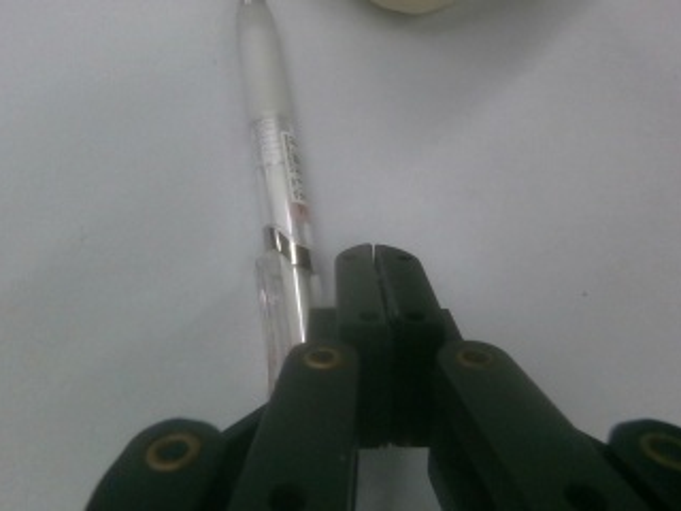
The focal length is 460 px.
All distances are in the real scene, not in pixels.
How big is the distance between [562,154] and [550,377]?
65 millimetres

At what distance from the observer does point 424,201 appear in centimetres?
12.5

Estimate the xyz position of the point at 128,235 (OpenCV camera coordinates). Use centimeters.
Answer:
(-5.3, -0.5, 11.3)

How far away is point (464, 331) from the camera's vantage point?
0.375 feet

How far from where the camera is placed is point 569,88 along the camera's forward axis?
144mm

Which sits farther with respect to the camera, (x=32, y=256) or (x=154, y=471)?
(x=32, y=256)

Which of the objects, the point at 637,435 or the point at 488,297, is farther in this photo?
the point at 488,297

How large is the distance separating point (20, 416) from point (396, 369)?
0.083 m

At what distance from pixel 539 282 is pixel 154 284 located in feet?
0.318

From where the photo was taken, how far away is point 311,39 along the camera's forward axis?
14.0cm

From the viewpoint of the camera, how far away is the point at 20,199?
113mm

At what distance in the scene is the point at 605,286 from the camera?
123 mm

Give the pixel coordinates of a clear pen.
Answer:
(277,182)

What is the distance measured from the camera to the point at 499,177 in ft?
0.428

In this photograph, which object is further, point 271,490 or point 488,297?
point 488,297

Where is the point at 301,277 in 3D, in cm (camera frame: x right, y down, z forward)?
(-1.0, 0.6, 11.4)

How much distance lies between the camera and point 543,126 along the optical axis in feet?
0.453

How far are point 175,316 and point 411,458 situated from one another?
6.2cm
